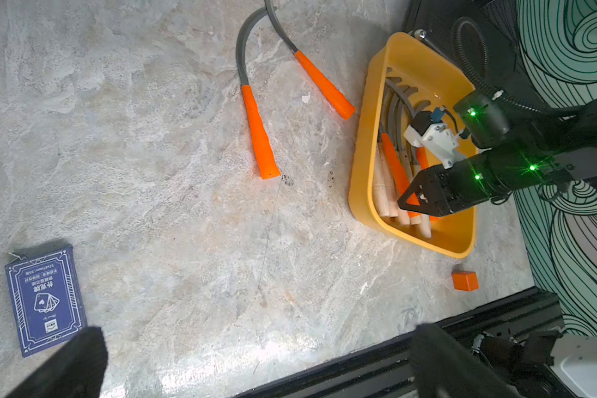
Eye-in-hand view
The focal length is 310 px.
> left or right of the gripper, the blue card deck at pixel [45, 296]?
That's left.
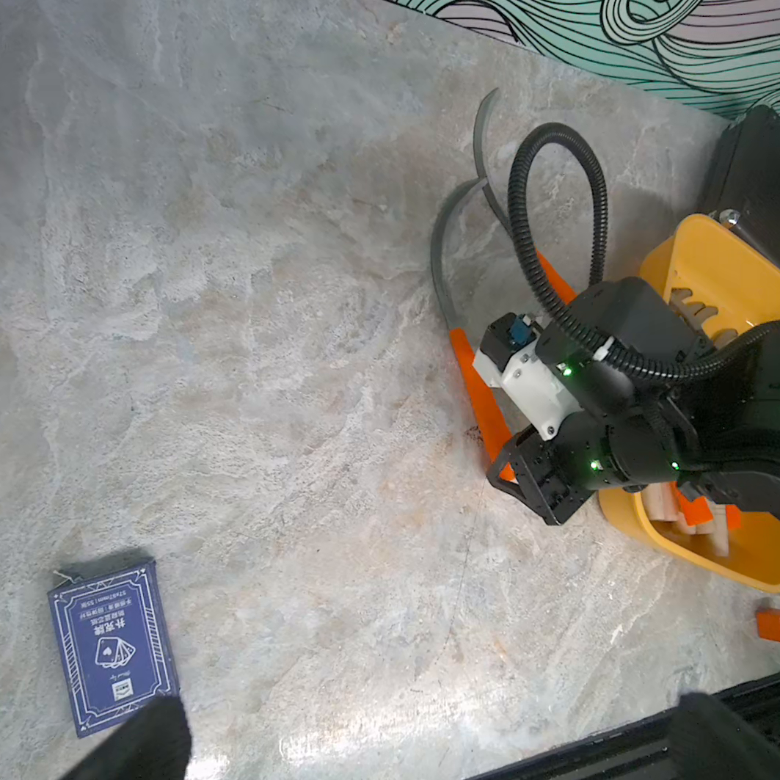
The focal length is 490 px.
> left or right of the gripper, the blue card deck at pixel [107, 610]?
That's left.
